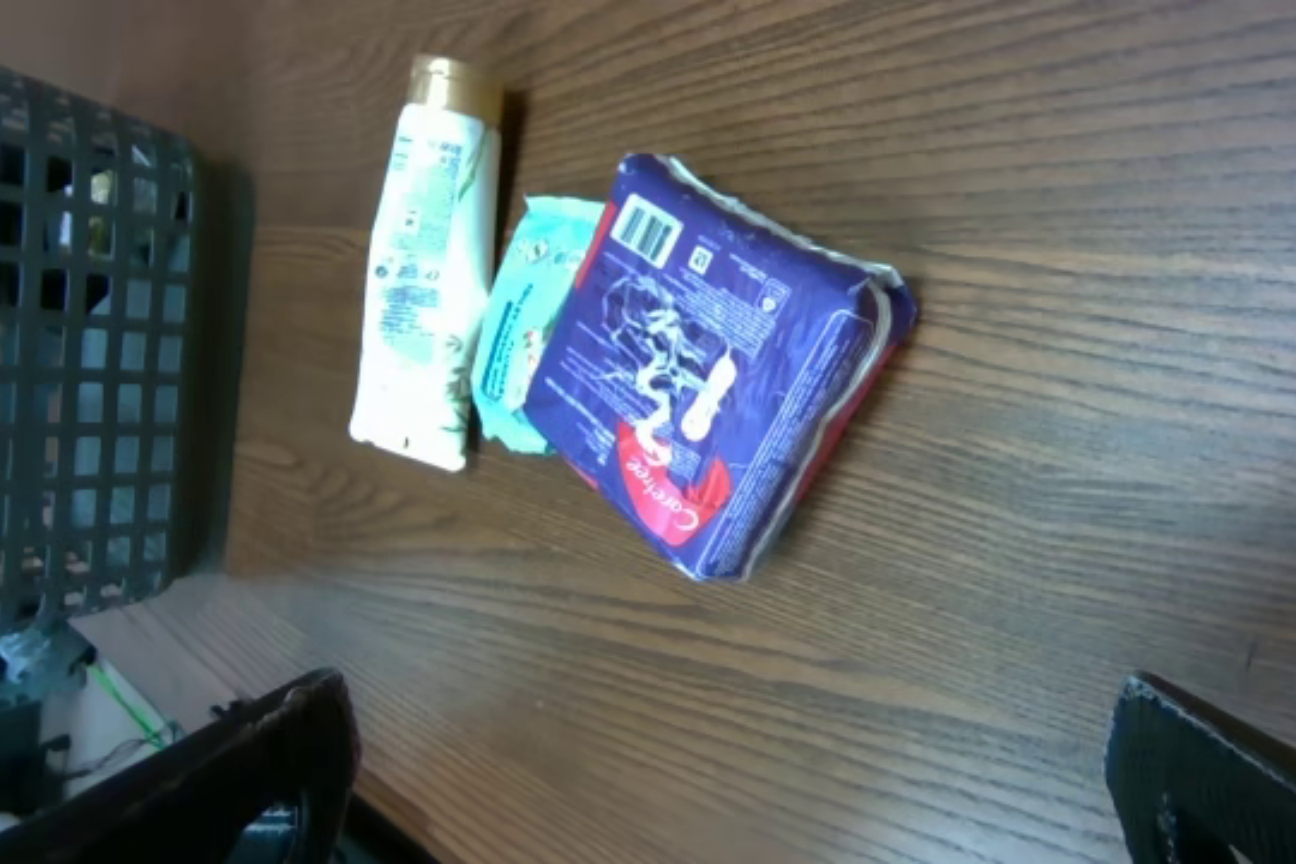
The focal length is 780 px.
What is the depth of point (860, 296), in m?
0.254
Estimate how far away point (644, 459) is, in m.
0.295
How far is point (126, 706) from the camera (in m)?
2.697
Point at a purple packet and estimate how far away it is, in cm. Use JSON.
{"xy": [730, 327], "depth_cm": 27.4}
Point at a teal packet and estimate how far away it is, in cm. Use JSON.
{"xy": [550, 241], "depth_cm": 37.5}
